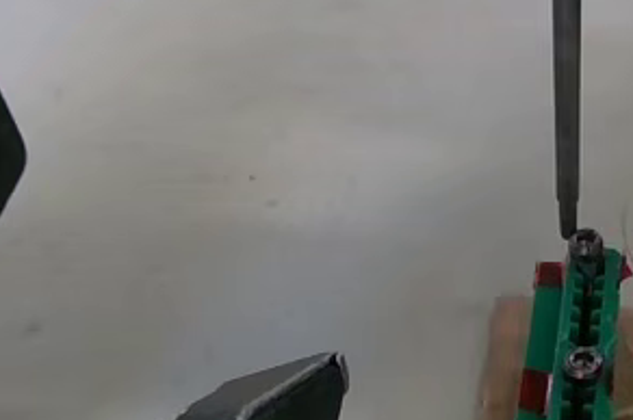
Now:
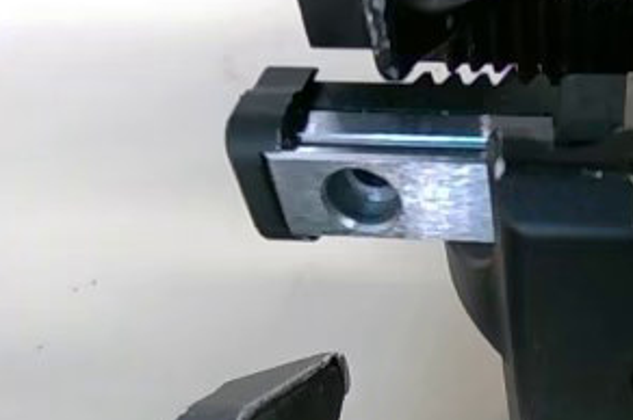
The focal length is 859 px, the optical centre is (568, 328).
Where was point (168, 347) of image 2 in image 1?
out of view
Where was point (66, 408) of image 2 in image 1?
out of view
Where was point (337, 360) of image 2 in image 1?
on the gripper
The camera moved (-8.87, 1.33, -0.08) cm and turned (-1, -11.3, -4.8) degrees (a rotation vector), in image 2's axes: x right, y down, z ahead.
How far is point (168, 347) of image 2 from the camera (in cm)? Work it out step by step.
In image 1: out of view, so can't triangulate
Estimated depth ≈ 12.5 cm
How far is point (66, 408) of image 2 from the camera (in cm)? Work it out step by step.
In image 1: out of view, so can't triangulate
Estimated depth ≈ 11.9 cm
